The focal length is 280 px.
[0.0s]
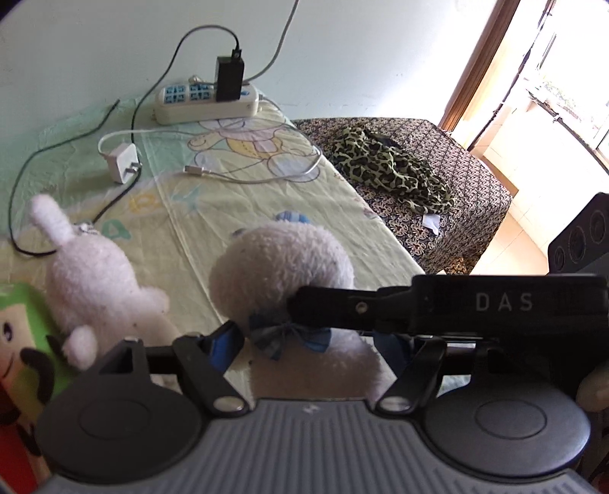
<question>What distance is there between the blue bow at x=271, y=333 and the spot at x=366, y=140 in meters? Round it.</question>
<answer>0.60 meters</answer>
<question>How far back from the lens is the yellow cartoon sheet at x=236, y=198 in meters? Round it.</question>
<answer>0.29 meters</answer>
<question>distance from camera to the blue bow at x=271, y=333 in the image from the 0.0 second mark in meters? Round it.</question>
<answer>0.12 meters</answer>
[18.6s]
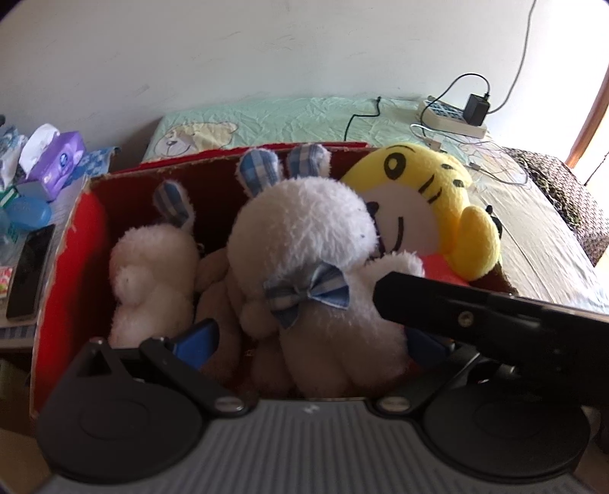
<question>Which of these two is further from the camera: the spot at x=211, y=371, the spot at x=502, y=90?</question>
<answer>The spot at x=502, y=90</answer>
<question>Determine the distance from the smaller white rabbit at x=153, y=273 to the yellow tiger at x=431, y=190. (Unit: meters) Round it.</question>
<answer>0.17 meters</answer>
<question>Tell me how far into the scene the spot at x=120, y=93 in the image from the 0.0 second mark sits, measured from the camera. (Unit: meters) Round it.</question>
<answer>0.36 meters</answer>
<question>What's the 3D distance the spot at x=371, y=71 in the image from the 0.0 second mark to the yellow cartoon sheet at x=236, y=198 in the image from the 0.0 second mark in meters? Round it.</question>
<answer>0.62 meters</answer>
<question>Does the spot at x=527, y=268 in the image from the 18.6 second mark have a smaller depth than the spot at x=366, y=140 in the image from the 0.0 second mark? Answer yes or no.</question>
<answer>Yes</answer>
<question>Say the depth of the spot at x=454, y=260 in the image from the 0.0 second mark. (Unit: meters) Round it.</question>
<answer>0.85 meters</answer>
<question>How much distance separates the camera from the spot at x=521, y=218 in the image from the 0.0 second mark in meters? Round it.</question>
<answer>1.89 meters</answer>
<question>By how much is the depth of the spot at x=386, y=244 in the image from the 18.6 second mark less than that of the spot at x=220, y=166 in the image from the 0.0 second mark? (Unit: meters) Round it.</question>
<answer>0.15 meters</answer>
